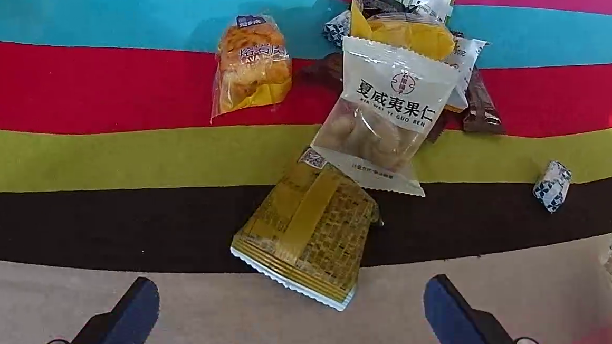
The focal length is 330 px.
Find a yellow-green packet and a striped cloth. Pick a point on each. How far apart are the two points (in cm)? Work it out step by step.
Yellow-green packet: at (309, 233), depth ≈ 12.0 cm
Striped cloth: at (83, 79), depth ≈ 17.5 cm
Difference across the image ≈ 17.0 cm
Depth difference = 17.5 - 12.0 = 5.5 cm
Distance = √(difference across the image² + depth difference²) = √(17.0² + 5.5²) = 17.9 cm
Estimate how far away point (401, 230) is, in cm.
14.7
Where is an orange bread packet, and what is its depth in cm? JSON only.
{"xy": [251, 64], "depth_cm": 16.0}
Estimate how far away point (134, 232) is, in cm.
13.7
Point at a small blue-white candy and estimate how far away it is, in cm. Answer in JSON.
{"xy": [553, 184], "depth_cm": 15.3}
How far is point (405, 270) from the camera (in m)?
0.135
